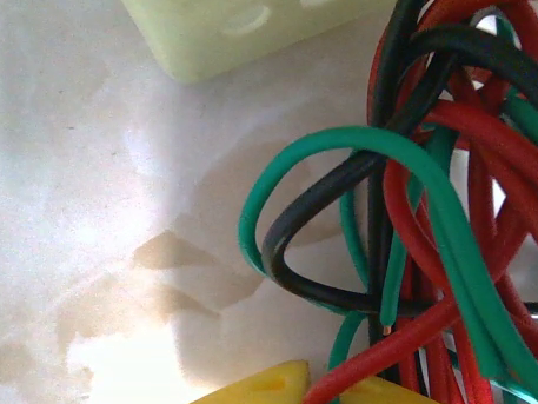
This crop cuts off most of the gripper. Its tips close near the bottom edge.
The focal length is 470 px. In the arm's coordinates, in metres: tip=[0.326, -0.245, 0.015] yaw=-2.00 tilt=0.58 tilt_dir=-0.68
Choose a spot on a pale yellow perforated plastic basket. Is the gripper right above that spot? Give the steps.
Pale yellow perforated plastic basket: pixel (214, 1)
Spot straight below the gripper: (315, 387)
Offset right in the picture ≈ -0.021 m
Offset up in the picture ≈ 0.062 m
Picture right, in the arm's axes = (cos(yaw), sin(yaw)) = (cos(-2.00), sin(-2.00)) = (-0.416, -0.909)
Picture up, in the arm's axes = (-sin(yaw), cos(yaw)) = (0.909, -0.416)
Move = offset right × picture right + offset up × picture up = -0.021 × (-0.416, -0.909) + 0.062 × (0.909, -0.416) = (0.065, -0.007) m
Target = tip + move = (0.326, -0.245) + (0.065, -0.007) = (0.391, -0.252) m
Length of the move = √(0.065² + (-0.007)²) = 0.065 m
Lined up (within 0.02 m)? 0.065 ≥ 0.02, so no
